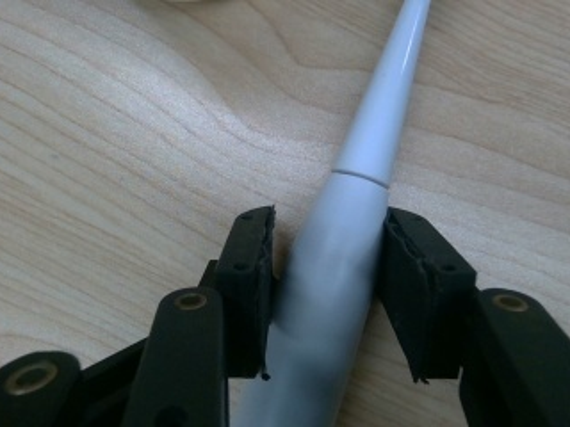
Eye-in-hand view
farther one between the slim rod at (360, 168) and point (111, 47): point (111, 47)
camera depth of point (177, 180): 11.8 centimetres
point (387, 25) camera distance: 11.5 centimetres
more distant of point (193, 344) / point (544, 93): point (544, 93)
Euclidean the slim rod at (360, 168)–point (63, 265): 9.4 centimetres
